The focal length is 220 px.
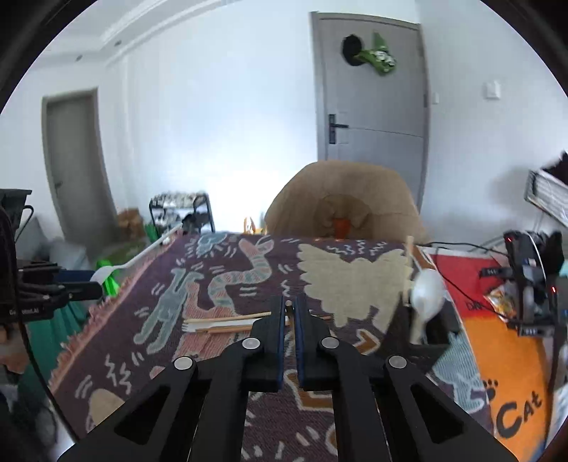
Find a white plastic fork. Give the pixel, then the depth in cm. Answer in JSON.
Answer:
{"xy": [227, 323], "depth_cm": 31.9}

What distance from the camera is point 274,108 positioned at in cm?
141.8

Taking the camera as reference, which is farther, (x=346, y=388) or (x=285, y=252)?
(x=285, y=252)

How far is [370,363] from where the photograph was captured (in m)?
0.07

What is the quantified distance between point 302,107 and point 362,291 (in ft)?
4.86

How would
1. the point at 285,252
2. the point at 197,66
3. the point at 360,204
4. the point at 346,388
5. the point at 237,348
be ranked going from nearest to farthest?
the point at 346,388
the point at 237,348
the point at 285,252
the point at 360,204
the point at 197,66

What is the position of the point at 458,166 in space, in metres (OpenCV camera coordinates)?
(0.970, -0.447, 0.903)

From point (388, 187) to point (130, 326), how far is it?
74.7 centimetres

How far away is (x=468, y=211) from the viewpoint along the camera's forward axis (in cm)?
84.3

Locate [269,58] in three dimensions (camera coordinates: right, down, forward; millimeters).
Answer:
(-136, -1400, 1196)

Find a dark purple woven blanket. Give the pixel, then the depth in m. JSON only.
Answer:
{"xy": [159, 334], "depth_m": 0.298}

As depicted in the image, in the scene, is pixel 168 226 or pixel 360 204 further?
pixel 168 226

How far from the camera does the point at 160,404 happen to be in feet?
0.16

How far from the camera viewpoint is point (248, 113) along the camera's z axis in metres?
1.46

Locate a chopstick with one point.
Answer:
(288, 304)

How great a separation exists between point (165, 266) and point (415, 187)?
5.743 ft

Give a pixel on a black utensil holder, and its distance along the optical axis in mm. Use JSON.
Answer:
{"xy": [438, 328], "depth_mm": 161}

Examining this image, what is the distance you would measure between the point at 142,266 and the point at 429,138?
1.83 meters

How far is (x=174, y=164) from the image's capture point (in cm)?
179.6

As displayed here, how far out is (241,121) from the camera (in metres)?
1.51

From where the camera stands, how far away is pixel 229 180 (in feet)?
5.89
